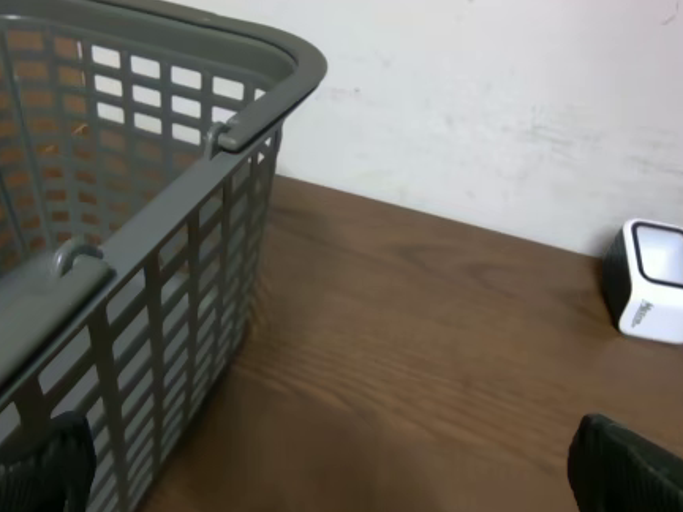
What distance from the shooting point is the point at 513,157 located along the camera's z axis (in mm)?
642

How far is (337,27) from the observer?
610mm

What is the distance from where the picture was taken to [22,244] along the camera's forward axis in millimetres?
479

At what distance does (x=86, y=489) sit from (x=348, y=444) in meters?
0.349

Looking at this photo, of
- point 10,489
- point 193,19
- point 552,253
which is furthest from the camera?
point 552,253

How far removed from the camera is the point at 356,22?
0.602 metres

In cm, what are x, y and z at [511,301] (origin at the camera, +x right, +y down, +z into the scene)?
(19.6, 5.2, 59.7)

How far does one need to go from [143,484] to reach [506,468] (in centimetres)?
28.9

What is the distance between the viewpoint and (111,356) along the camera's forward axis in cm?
20.8

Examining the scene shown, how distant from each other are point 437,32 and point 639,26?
20.6 cm

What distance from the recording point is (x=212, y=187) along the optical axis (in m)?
0.214

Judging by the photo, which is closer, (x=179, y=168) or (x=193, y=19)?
(x=193, y=19)

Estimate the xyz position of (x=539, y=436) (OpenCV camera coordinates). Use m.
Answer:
(0.177, 0.162, 0.459)

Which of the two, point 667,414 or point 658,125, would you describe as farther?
point 658,125

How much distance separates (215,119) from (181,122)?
29 millimetres

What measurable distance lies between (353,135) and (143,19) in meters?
0.347

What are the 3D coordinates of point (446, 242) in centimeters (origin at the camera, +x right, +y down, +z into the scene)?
(13.5, -1.7, 66.8)

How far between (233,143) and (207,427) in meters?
0.277

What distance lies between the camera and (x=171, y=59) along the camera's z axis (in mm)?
382

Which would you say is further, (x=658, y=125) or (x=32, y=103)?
(x=658, y=125)

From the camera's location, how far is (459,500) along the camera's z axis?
1.325 ft

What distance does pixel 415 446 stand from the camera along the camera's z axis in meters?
0.435

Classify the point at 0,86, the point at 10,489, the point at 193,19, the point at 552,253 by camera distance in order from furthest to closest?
the point at 552,253 → the point at 0,86 → the point at 193,19 → the point at 10,489
